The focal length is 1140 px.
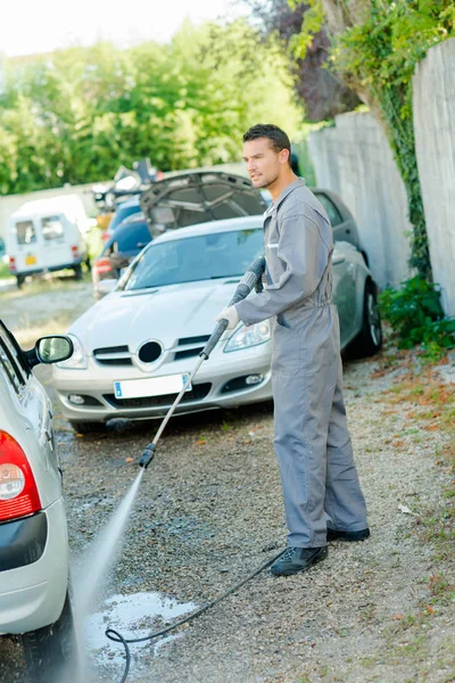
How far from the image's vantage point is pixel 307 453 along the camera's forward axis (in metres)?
5.07

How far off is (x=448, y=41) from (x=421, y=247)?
277 cm

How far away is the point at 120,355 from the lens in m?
8.20

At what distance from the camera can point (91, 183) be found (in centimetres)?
4847

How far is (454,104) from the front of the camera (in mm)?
8438

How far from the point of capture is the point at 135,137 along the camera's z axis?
4916 centimetres

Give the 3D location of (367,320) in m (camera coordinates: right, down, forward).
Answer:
(1.24, -0.19, 10.02)

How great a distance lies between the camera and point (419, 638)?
4148 millimetres

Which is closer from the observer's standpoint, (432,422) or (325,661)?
(325,661)

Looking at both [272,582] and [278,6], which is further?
[278,6]

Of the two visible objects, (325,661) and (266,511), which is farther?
(266,511)

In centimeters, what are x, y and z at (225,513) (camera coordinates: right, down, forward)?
(-1, 95, 629)

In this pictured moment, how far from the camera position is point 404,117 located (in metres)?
10.5

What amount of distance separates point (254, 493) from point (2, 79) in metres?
51.5

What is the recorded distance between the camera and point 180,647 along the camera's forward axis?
454cm

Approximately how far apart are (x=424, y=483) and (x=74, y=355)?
3.31m

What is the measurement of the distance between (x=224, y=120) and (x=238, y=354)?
43.2m

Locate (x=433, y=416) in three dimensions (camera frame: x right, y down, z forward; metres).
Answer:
(1.37, 0.49, 7.54)

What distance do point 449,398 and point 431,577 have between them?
3.20 meters

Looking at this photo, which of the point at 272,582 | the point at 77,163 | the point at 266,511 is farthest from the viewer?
the point at 77,163

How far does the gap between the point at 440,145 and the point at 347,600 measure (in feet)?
17.3

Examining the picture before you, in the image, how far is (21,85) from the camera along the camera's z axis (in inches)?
2106

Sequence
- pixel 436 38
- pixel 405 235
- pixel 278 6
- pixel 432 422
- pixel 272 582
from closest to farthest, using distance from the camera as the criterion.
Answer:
1. pixel 272 582
2. pixel 432 422
3. pixel 436 38
4. pixel 405 235
5. pixel 278 6
